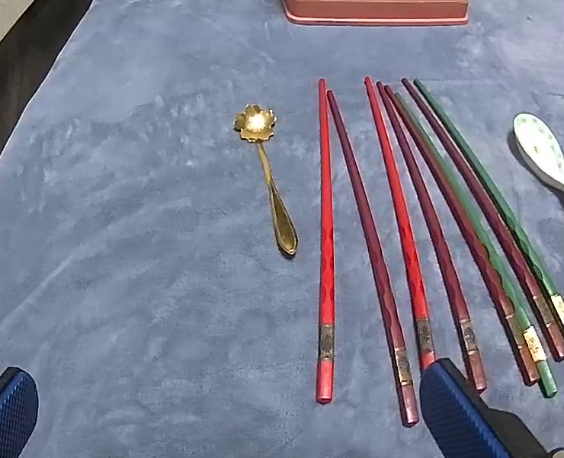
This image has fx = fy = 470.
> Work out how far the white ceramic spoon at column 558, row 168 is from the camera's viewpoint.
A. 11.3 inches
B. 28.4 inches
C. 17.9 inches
A
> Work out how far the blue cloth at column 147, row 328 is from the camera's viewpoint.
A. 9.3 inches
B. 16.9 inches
A
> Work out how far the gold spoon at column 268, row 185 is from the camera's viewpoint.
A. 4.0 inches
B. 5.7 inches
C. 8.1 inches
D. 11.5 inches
D
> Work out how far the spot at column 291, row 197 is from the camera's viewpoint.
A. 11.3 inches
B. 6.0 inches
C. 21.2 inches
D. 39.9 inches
A
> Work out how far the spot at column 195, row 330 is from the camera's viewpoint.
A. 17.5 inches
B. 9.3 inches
B
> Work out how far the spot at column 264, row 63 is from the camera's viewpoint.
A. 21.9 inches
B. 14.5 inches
B
